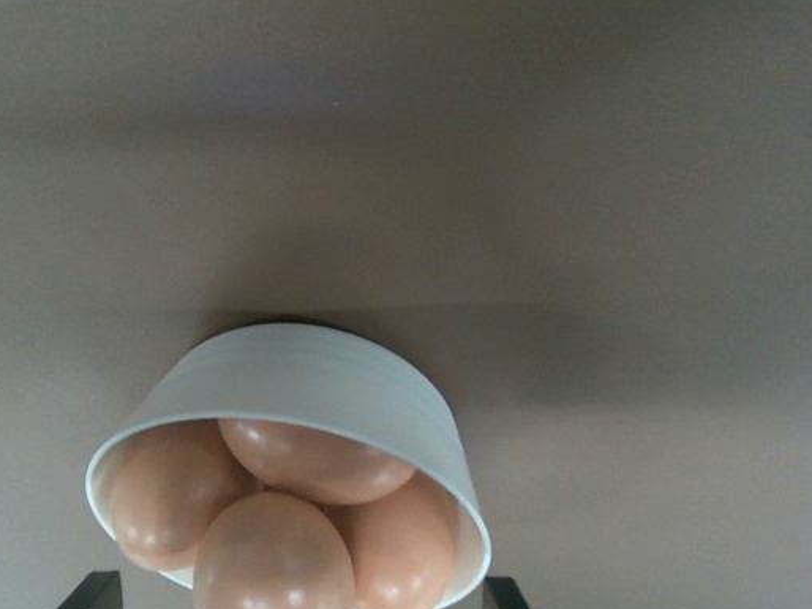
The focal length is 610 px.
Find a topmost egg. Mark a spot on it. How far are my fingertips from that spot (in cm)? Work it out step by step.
Where the fingertips would meet: at (308, 589), depth ≈ 16.4 cm
Topmost egg: at (274, 586), depth ≈ 15.2 cm
Ahead = object depth - fingertip depth = 15.2 - 16.4 = -1.2 cm
Right of the fingertips ≈ -0.8 cm
Down from the fingertips ≈ -0.5 cm
Distance = sqrt(ahead^2 + right^2 + down^2) = sqrt((-1.2)^2 + (-0.8)^2 + (-0.5)^2) = 1.5 cm
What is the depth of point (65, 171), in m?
0.154
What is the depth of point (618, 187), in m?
0.138
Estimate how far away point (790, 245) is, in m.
0.142
